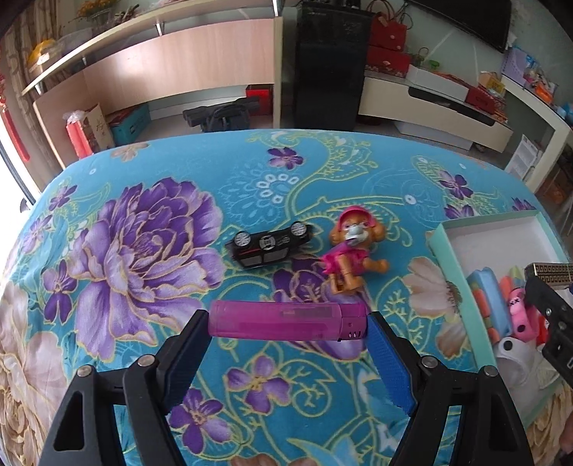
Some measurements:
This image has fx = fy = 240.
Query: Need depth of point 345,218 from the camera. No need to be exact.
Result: 8 inches
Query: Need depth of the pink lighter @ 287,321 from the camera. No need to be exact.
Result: 4 inches
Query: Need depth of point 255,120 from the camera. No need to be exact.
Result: 47 inches
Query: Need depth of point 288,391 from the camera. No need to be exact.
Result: 5 inches
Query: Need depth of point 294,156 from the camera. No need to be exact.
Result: 11 inches
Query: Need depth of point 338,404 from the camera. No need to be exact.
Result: 5 inches
